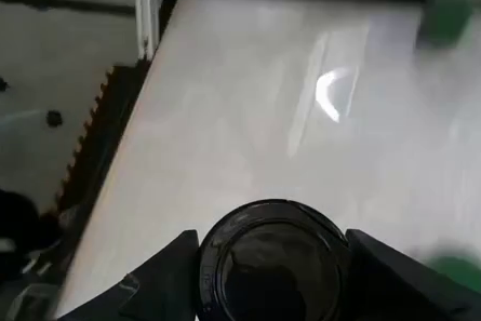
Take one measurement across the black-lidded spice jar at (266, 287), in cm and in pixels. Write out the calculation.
True size ~ 3.9 cm
Endpoints: (196, 291), (349, 283)
Size in the image = sqrt((349 - 196)**2 + (291 - 283)**2) = 153 px
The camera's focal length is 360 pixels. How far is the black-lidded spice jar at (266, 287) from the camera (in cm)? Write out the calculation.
Distance = focal length * true size / size in the image = 360 * 3.9 / 153 = 9.2 cm
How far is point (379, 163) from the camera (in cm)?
35.0
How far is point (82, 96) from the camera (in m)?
1.52
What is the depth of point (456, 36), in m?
0.35
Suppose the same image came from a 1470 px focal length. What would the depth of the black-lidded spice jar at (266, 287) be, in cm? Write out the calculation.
Distance = focal length * true size / size in the image = 1470 * 3.9 / 153 = 37.5 cm
